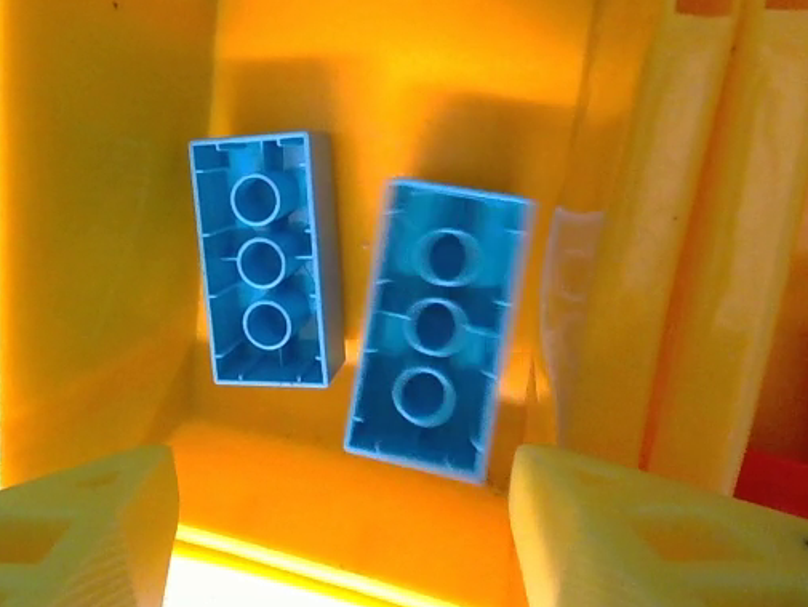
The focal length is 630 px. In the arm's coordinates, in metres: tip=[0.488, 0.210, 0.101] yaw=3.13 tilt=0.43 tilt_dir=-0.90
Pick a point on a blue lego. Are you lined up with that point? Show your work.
Blue lego: pixel (453, 244)
Going straight down, the gripper lands at: (407, 360)
Gap right in the picture ≈ 0.010 m
Gap up in the picture ≈ 0.027 m
Picture right, in the arm's axes = (cos(yaw), sin(yaw)) = (cos(3.13), sin(3.13)) = (-1.000, 0.012)
Picture up, in the arm's axes = (-sin(yaw), cos(yaw)) = (-0.012, -1.000)
Move = gap right × picture right + gap up × picture up = 0.010 × (-1.000, 0.012) + 0.027 × (-0.012, -1.000) = (-0.010, -0.027) m
Target = tip + move = (0.488, 0.210) + (-0.010, -0.027) = (0.478, 0.183) m
Length of the move = √((-0.010)² + (-0.027)²) = 0.029 m
Lined up (within 0.02 m)? 0.029 ≥ 0.02, so no
